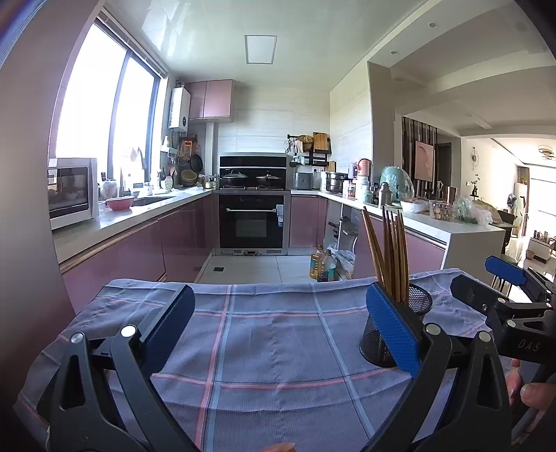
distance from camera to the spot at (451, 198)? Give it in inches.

Around 39.0 in.

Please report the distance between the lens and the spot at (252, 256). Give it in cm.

It's 247.6 cm away.

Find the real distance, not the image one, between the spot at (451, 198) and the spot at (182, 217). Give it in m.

roughly 1.788 m

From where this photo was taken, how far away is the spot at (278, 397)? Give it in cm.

18.0 cm.

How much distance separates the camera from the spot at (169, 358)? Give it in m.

I'd say 0.212 m.

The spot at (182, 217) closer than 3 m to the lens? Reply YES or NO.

YES

